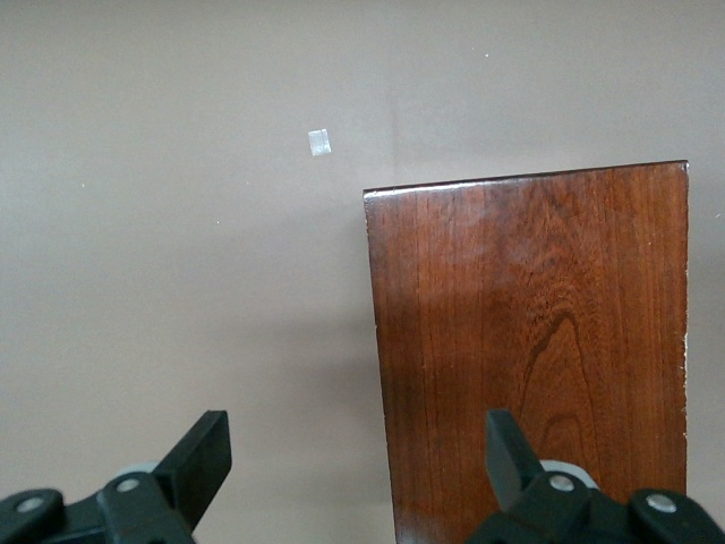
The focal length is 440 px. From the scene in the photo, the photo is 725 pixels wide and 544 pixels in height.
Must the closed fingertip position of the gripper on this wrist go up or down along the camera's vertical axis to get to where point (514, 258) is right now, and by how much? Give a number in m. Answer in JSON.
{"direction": "up", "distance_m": 0.077}

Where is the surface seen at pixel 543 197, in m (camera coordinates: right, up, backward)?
(0.140, 0.063, -0.346)

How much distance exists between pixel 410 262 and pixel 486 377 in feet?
0.386

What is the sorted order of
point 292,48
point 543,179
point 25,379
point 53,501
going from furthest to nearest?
point 25,379, point 292,48, point 543,179, point 53,501

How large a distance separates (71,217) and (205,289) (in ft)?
0.660

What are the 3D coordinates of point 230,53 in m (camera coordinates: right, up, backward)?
(-0.169, 0.277, -0.542)

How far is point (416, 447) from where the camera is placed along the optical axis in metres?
0.381

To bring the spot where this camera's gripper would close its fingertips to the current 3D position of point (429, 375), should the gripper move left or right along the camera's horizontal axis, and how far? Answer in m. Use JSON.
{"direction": "right", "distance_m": 0.064}

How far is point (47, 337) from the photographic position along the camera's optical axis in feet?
1.972

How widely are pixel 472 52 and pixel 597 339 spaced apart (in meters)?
0.372

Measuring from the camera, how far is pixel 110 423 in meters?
0.615

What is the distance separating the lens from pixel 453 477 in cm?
38.5

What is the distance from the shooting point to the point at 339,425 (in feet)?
1.974

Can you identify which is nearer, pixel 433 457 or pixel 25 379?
pixel 433 457

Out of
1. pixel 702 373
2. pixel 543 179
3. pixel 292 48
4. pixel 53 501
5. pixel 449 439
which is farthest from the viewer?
pixel 702 373

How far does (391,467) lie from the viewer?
38.5 centimetres

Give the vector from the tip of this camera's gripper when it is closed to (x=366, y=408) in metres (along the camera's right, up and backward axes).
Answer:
(0.011, -0.117, -0.432)

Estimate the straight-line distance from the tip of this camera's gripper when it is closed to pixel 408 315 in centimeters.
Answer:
20.7

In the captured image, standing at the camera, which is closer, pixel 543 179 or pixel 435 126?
pixel 543 179

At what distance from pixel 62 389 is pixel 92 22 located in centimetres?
48.8

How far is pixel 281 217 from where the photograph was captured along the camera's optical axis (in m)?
0.567

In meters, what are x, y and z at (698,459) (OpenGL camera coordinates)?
(0.451, -0.248, -0.591)

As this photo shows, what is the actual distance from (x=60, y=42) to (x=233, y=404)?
51.4 cm

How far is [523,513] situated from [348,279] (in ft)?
1.593

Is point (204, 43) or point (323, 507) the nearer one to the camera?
point (204, 43)

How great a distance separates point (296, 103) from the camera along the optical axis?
0.548m

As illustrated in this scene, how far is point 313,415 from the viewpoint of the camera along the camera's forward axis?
1.972 ft
